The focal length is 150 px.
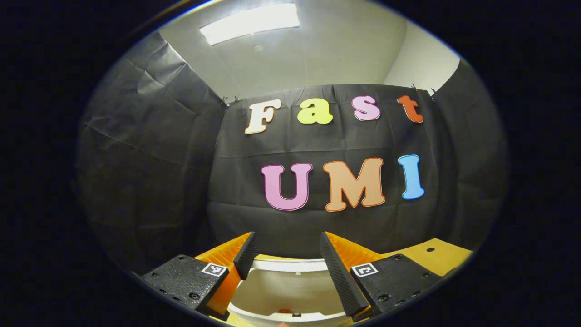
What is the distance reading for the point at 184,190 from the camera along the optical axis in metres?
0.639

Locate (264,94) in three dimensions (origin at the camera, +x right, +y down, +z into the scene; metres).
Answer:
(-0.204, -0.644, 1.023)

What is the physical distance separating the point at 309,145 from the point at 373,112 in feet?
1.650

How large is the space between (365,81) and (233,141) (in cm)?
224.7

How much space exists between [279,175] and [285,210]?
0.218 meters

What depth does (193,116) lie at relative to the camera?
2.263 ft

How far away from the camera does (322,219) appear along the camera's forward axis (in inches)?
26.91

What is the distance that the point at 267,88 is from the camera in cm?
194.9

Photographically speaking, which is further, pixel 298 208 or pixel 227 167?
pixel 227 167

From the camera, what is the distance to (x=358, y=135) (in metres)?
0.758

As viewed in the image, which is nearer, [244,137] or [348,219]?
[348,219]

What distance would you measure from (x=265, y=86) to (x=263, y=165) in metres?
1.772

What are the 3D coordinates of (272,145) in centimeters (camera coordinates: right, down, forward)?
(-10.2, -13.2, 84.7)

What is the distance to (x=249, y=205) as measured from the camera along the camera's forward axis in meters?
0.764

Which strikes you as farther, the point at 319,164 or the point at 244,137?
the point at 244,137

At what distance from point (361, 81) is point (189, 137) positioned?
7.972ft

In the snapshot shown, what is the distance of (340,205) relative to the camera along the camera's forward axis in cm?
68.0

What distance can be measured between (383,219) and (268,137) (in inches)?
34.14

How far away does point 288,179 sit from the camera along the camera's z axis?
0.770 m

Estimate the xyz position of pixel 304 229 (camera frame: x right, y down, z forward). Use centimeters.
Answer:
(7.7, 38.5, 68.4)

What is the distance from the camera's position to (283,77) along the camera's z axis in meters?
1.759
